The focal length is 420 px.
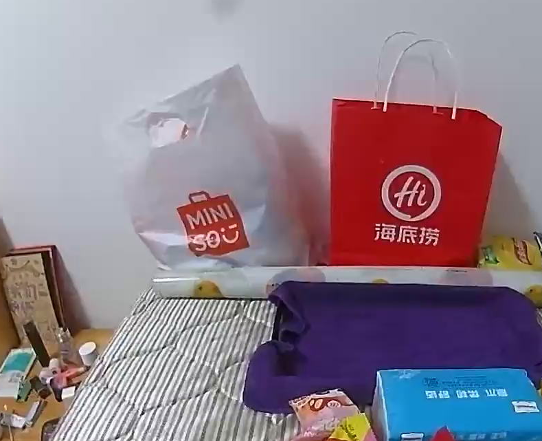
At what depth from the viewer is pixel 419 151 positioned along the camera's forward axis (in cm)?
55.3

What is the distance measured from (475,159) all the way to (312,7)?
341mm

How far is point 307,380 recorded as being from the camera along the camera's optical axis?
0.38 m

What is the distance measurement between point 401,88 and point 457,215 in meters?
0.22

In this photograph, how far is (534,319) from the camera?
18.43 inches

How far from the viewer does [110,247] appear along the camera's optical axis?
32.05 inches

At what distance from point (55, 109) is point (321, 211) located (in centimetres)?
54.8

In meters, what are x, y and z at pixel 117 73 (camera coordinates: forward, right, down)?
(0.685, -0.278, -0.268)

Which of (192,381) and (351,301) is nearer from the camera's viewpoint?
(192,381)

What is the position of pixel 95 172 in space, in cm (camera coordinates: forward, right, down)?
(75.8, -33.6, -10.6)

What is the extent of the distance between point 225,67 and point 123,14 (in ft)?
0.72

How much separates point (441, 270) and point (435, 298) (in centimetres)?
4.5

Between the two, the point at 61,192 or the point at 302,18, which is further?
the point at 61,192

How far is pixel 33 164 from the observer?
76.9 cm

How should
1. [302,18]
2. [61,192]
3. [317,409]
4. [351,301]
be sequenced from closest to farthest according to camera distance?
[317,409], [351,301], [302,18], [61,192]

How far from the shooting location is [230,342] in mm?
517

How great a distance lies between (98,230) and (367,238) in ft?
1.72

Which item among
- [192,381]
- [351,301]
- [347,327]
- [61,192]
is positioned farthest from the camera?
[61,192]

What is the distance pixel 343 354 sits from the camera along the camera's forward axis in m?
0.47

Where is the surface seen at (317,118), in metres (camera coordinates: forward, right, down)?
(0.671, 0.068, -0.166)

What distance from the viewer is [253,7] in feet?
2.03

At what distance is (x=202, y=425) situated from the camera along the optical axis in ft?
1.26

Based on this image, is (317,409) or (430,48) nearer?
(317,409)
